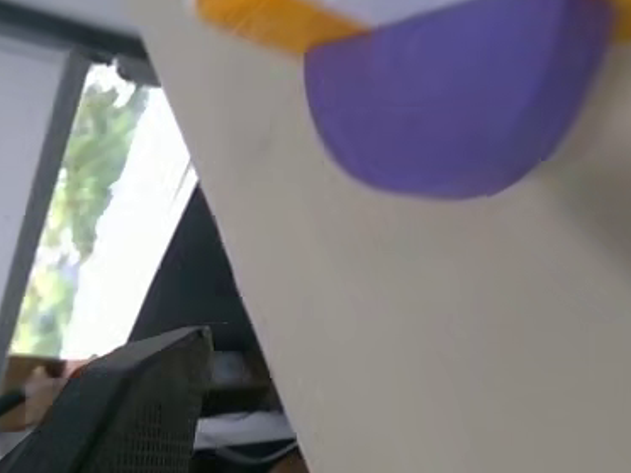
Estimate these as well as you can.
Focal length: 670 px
Operator: Range to the spot at pixel (178, 424)? In millimeters, please.
Robot: around 86 millimetres
Operator: Tell me the distance between the camera and the spot at pixel (70, 453). In millimeters, please.
Robot: around 64 millimetres
Operator: What's the z-distance of the spot at pixel (82, 46) from the camera? In millimeters, please.
Robot: around 976 millimetres
Operator: How far from the camera would you say the spot at pixel (345, 87) is? In millimeters, please.
Robot: around 228 millimetres
Operator: In terms of distance from the camera, by what margin does the spot at pixel (4, 17) exceed the spot at pixel (122, 358)? In millimeters, please.
Robot: around 834 millimetres
Operator: What is the true 3D distance from the spot at pixel (82, 46) to the spot at pixel (178, 424)? In millimeters, please.
Robot: around 981 millimetres
Operator: Depth to the spot at pixel (418, 70), please. In millimeters, please.
Robot: around 205 millimetres
Operator: Let me check the distance from the spot at pixel (4, 17) to the spot at pixel (122, 358). In millimeters, please.
Robot: around 959 millimetres
